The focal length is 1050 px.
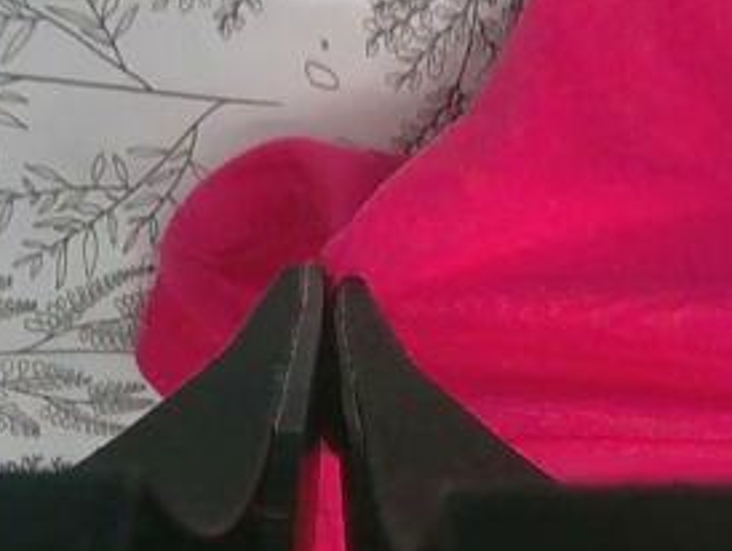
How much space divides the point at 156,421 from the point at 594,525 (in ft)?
0.206

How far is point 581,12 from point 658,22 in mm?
15

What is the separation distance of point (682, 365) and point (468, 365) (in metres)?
0.038

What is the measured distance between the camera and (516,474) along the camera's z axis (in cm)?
8.1

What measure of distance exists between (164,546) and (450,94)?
0.548 ft

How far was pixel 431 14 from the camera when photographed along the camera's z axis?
193 millimetres

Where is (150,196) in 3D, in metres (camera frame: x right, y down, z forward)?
(-0.041, -0.015, 0.201)

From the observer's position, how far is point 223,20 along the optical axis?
19.1 centimetres

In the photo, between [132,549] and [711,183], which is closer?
[132,549]

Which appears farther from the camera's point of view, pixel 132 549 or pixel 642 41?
pixel 642 41

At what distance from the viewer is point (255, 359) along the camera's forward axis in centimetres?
10.7

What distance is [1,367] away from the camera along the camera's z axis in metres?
0.210

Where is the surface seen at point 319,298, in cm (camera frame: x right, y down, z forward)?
(-0.6, 0.3, 13.0)

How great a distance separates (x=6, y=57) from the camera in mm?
190

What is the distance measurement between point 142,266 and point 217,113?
3.4 cm

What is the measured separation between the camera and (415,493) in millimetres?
75

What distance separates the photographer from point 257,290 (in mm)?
189

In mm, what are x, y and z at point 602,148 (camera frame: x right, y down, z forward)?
(41, -22, 182)

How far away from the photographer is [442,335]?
7.21 inches

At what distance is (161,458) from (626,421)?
130 mm

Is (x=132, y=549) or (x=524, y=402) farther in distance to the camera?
(x=524, y=402)
